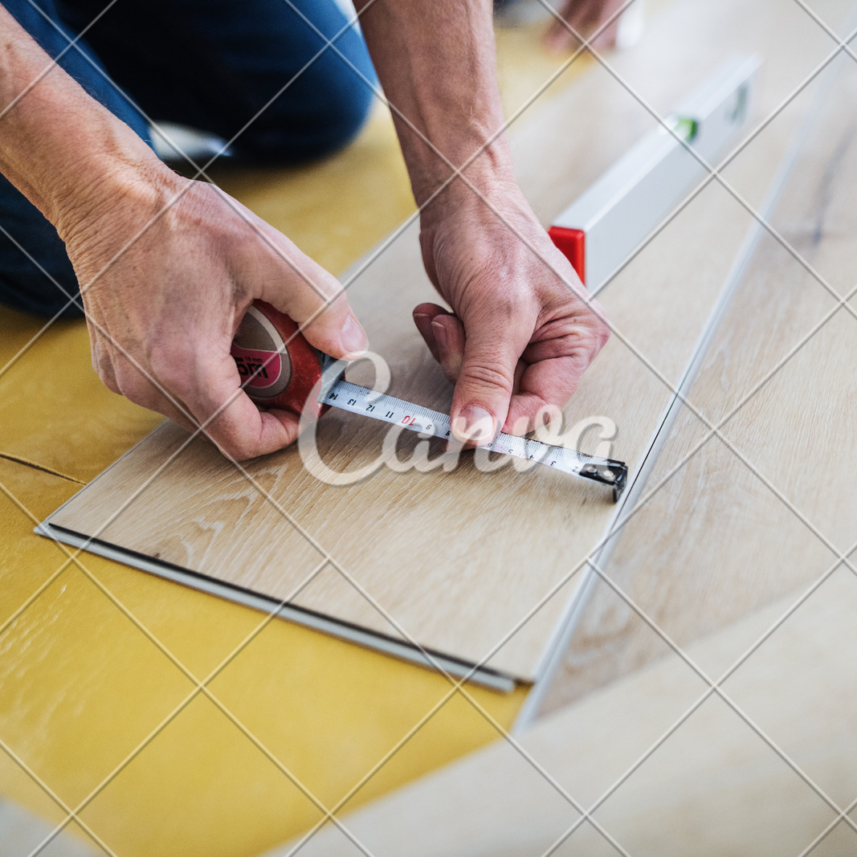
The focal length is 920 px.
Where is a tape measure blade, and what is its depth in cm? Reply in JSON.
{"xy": [498, 445], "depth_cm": 38.4}
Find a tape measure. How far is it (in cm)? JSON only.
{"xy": [312, 370], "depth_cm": 39.0}
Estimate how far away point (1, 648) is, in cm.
35.2
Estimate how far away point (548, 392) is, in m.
0.41
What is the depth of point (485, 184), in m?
0.46
